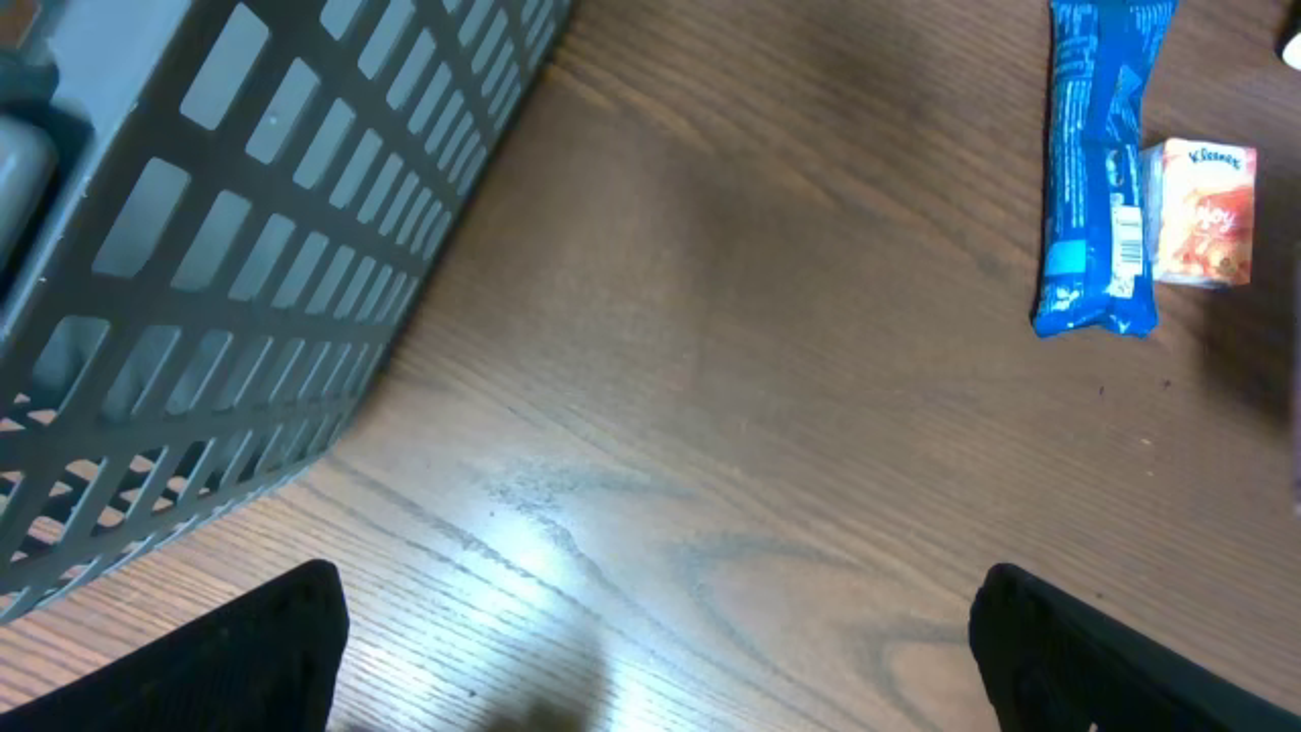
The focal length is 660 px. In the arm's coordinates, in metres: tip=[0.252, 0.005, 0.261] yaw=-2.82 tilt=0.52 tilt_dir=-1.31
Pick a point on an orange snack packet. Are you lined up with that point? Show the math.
Orange snack packet: at (1200, 171)
Where the gripper would land: (636, 460)
Gap right in the picture ~ 0.302 m
Gap up in the picture ~ 0.157 m
Picture right, in the arm's axes = (cos(yaw), sin(yaw)) = (cos(-2.82), sin(-2.82)) = (-0.949, -0.316)
Picture up, in the arm's axes = (-sin(yaw), cos(yaw)) = (0.316, -0.949)
Move = gap right * picture right + gap up * picture up = 0.302 * (-0.949, -0.316) + 0.157 * (0.316, -0.949) = (-0.237, -0.244) m
Target = tip + move = (0.252, 0.005) + (-0.237, -0.244) = (0.015, -0.239) m
Distance to move = sqrt((-0.237)**2 + (-0.244)**2) = 0.340 m
Lined up (within 0.02 m)? 0.340 >= 0.02, so no
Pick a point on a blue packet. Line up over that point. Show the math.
Blue packet: at (1108, 31)
Where the gripper would land: (636, 460)
Gap right in the picture ~ 0.256 m
Gap up in the picture ~ 0.235 m
Picture right, in the arm's axes = (cos(yaw), sin(yaw)) = (cos(-2.82), sin(-2.82)) = (-0.949, -0.316)
Picture up, in the arm's axes = (-sin(yaw), cos(yaw)) = (0.316, -0.949)
Move = gap right * picture right + gap up * picture up = 0.256 * (-0.949, -0.316) + 0.235 * (0.316, -0.949) = (-0.169, -0.304) m
Target = tip + move = (0.252, 0.005) + (-0.169, -0.304) = (0.083, -0.299) m
Distance to move = sqrt((-0.169)**2 + (-0.304)**2) = 0.348 m
Lined up already (within 0.02 m)? 0.348 >= 0.02, so no
